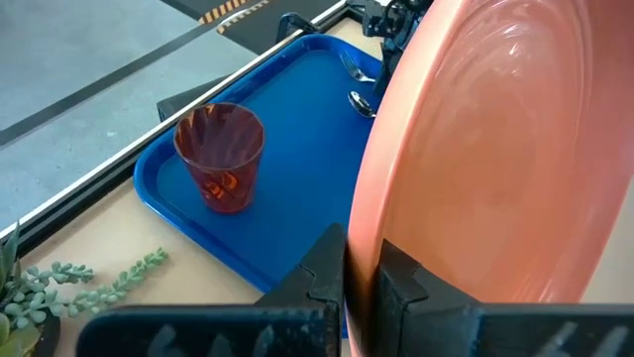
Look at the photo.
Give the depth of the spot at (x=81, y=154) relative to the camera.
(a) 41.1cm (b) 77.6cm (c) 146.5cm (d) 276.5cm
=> (c) 146.5cm
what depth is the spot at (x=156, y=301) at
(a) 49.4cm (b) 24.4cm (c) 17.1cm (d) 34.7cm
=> (d) 34.7cm
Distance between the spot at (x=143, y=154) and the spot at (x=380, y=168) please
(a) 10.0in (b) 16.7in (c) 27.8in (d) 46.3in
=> (b) 16.7in
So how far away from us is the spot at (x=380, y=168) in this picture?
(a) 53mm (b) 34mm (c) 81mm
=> (c) 81mm
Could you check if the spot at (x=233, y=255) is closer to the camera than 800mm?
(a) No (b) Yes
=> (b) Yes
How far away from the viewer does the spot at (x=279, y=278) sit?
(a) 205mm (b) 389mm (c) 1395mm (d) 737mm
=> (b) 389mm
